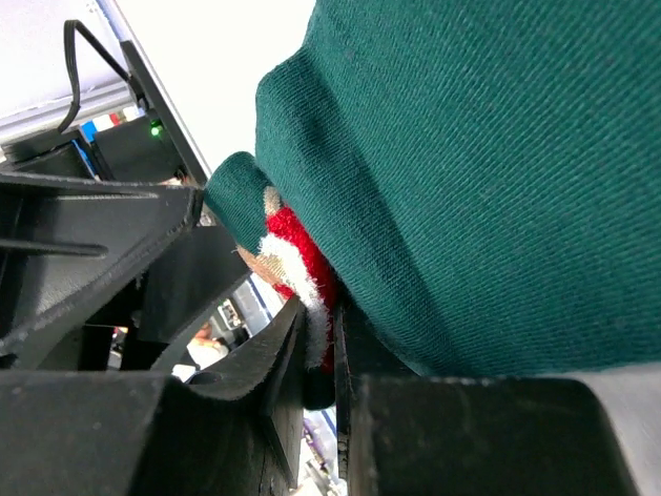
Please give distance of the point at column 220, row 239 from the point at column 333, row 116. Give it in centimetres. Format: JSON

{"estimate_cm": 11.4}

Please give distance of the point at column 19, row 346 from the point at column 425, row 267. Give it in centimetres. Format: JSON

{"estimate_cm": 13.1}

Please give distance of the point at column 223, row 183 from the point at column 2, row 266. Give it in centimetres. Format: JSON

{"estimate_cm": 8.9}

Which one is closer to the lens, the point at column 425, row 267 or the point at column 220, row 239, in this image? Format: JSON

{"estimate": "point at column 425, row 267"}

Let me know the depth of the point at column 2, row 266. Give it in centimetres. Format: JSON

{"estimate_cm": 14.9}

